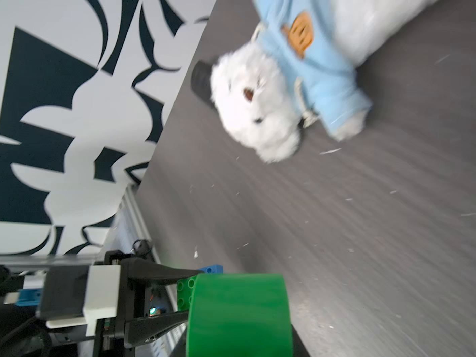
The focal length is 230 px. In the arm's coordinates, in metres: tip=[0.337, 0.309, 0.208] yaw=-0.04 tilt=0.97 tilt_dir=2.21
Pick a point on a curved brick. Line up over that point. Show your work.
Curved brick: at (241, 314)
Going straight down, the gripper lands at: (370, 291)
Error right in the picture ≈ 0.018 m, ignoring height (the point only appears left of the landing spot because of the viewpoint)
Error up in the picture ≈ 0.012 m, ignoring height (the point only appears below the landing spot because of the viewpoint)
Picture right, in the arm's axes = (cos(yaw), sin(yaw)) = (cos(-0.04), sin(-0.04)) = (0.999, -0.040)
Picture up, in the arm's axes = (-sin(yaw), cos(yaw)) = (0.040, 0.999)
Move = error right × picture right + error up × picture up = 0.018 × (0.999, -0.040) + 0.012 × (0.040, 0.999) = (0.018, 0.011) m
Target = tip + move = (0.337, 0.309) + (0.018, 0.011) = (0.355, 0.320) m
Length of the move = √(0.018² + 0.011²) = 0.021 m
Lined up to begin with (within 0.02 m)? 0.021 ≥ 0.02, so no
